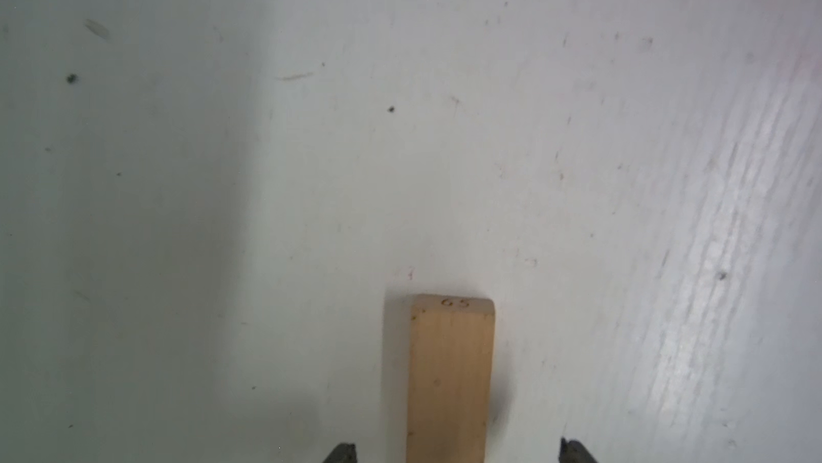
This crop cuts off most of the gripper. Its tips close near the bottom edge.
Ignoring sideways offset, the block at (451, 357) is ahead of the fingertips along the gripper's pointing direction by 0.015 meters.
